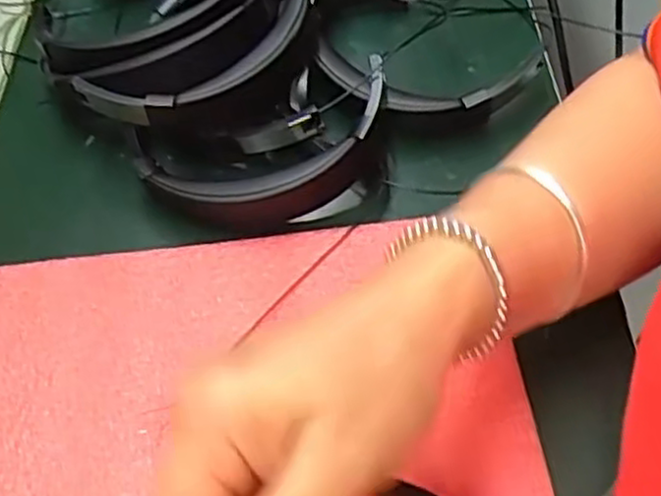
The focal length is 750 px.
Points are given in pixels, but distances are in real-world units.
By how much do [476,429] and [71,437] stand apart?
175 millimetres

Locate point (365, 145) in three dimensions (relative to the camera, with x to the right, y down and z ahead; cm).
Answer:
(1.8, -5.2, 37.8)

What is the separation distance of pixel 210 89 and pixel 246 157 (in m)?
0.050

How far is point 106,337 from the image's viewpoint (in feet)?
1.158

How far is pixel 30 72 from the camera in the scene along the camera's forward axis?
0.459 m

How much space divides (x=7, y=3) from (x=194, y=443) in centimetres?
39.9

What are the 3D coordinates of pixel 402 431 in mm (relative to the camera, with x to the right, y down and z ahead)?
(20, 50, 204)

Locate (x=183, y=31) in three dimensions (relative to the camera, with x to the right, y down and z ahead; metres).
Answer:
(-0.078, -0.115, 0.400)

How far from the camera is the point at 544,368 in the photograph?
1.057ft

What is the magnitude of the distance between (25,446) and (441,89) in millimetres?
288

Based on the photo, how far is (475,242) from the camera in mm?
244

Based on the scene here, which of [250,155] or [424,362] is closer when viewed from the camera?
[424,362]

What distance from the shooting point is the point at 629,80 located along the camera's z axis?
1.069ft

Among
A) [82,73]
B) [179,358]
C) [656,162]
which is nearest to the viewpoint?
[656,162]

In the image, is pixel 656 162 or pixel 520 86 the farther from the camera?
pixel 520 86

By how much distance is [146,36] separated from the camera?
15.66 inches

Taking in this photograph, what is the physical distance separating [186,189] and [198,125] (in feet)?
0.121

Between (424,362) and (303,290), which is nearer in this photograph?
(424,362)

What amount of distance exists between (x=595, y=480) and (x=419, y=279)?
5.46 inches

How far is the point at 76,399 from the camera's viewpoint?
0.338 metres

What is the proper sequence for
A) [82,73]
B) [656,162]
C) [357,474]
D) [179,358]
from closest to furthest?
[357,474] → [656,162] → [179,358] → [82,73]

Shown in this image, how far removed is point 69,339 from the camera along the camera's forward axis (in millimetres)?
354

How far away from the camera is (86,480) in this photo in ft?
1.034
